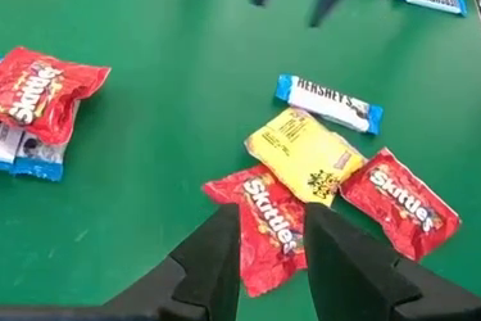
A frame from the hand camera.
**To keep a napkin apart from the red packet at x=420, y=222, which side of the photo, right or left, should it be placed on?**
Left

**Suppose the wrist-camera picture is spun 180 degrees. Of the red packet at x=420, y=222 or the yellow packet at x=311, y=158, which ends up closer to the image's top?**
The red packet

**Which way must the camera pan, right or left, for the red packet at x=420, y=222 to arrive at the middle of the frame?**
Right

